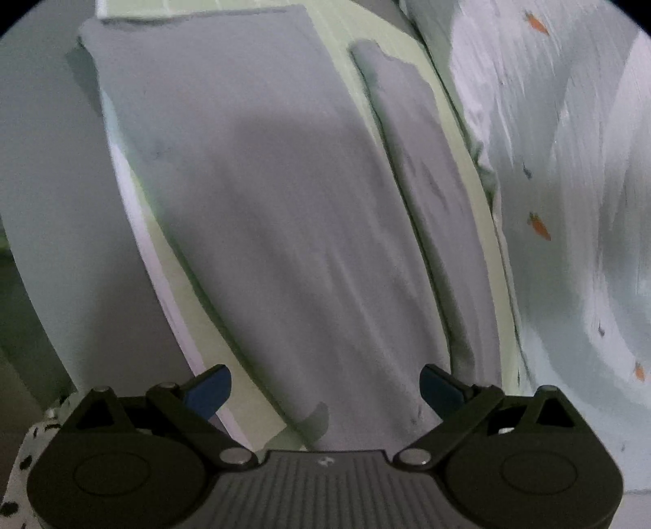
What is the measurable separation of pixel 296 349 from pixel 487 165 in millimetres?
577

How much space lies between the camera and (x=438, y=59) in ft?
1.484

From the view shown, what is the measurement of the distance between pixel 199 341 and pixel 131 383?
48 mm

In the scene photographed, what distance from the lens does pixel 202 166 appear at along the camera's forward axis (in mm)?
160

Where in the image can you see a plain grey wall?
(37, 134)

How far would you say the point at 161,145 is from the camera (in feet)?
0.462

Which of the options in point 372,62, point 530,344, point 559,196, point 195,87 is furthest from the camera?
point 530,344

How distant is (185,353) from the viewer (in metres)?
0.153

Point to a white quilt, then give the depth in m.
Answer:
(570, 204), 0.467 m

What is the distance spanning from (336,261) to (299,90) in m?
0.154

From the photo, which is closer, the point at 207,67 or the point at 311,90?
the point at 207,67

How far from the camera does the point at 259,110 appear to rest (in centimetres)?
19.3

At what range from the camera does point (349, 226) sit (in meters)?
0.253

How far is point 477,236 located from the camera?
49.9 cm

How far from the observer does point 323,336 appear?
0.221 metres

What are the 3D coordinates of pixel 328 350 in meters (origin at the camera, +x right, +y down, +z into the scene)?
(-0.002, 0.047, 0.223)

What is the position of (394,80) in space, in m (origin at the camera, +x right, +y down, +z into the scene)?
(0.089, -0.287, 0.344)

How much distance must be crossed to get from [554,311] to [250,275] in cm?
71.8

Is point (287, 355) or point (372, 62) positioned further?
point (372, 62)
